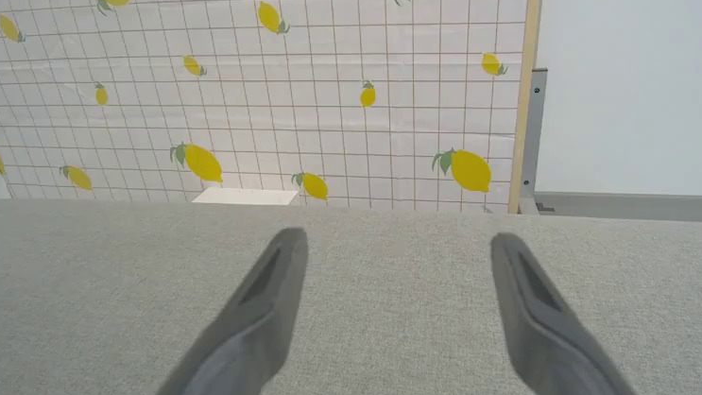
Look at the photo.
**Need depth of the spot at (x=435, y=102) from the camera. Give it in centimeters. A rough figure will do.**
88 centimeters from the camera.

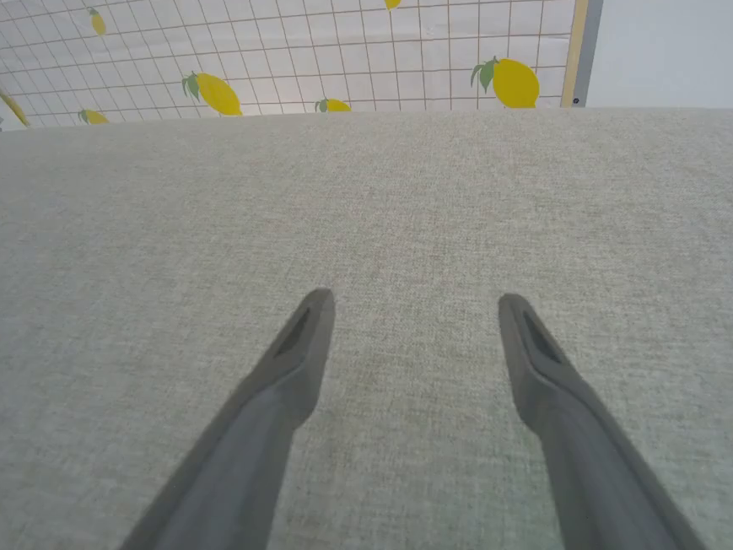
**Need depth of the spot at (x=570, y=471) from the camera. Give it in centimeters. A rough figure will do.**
7 centimeters from the camera.

